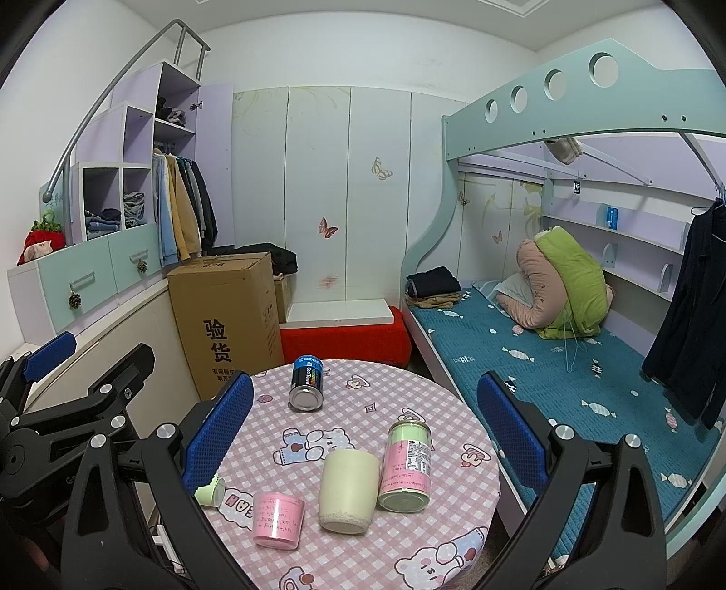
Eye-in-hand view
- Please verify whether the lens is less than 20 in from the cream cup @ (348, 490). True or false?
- true
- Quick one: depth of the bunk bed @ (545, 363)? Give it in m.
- Depth: 1.051 m.
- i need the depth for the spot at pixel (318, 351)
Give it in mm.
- Depth: 1584 mm.
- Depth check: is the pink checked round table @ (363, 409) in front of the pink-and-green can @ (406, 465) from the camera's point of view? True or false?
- false
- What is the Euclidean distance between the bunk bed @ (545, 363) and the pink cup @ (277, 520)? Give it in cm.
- roughly 123.3 cm
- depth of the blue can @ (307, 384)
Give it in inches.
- Maybe 19.2 in.
